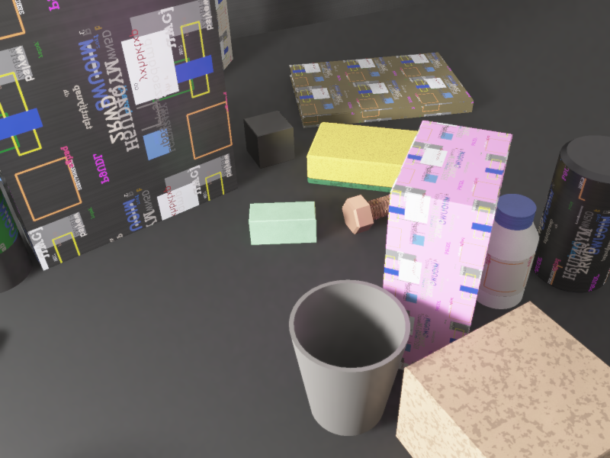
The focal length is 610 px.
Give the depth of the book near (x=377, y=89) relative to the camera. Report lengths in cm.
About 78.8 centimetres
Determine whether the block near (x=269, y=139) is positioned at a distance of less than 200 centimetres from the camera. Write 1 for yes and 0 for no.
1
How far back from the lens is the bottle near (x=508, y=253) (cm)?
About 47.2 centimetres
Is the distance from the camera to pixel (x=537, y=445) greater than the distance to pixel (x=358, y=301)? Write 1 for yes and 0 for no.
0
